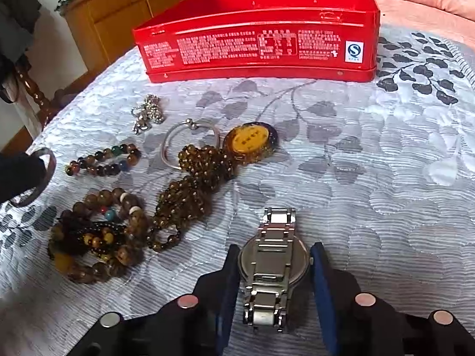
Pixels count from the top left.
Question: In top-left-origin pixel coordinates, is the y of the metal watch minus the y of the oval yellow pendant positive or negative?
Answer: Positive.

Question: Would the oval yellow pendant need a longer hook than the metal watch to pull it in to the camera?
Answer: Yes.

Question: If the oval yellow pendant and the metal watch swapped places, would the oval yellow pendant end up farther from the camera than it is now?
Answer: No.

